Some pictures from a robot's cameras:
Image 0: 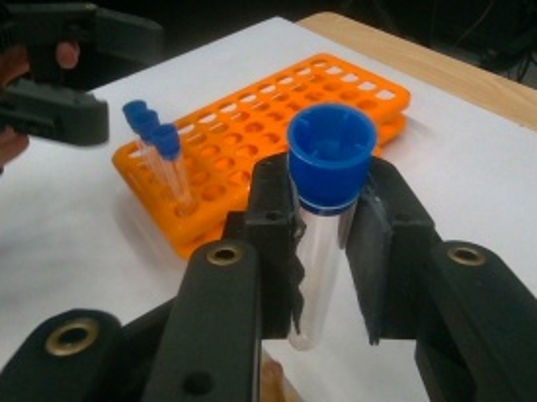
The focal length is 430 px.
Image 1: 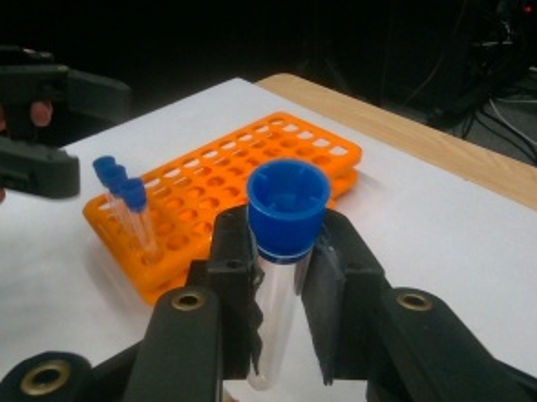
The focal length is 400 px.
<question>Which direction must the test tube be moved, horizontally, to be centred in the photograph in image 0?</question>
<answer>right</answer>
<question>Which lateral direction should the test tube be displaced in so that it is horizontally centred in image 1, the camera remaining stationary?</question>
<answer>right</answer>
